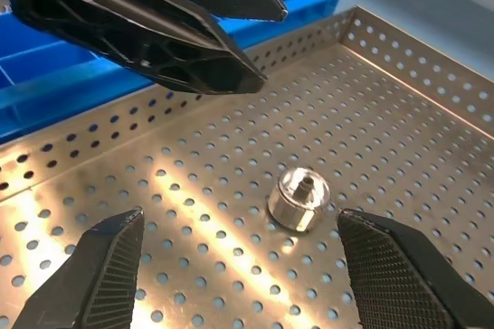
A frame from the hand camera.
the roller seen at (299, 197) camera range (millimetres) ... 224
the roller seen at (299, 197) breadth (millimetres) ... 34
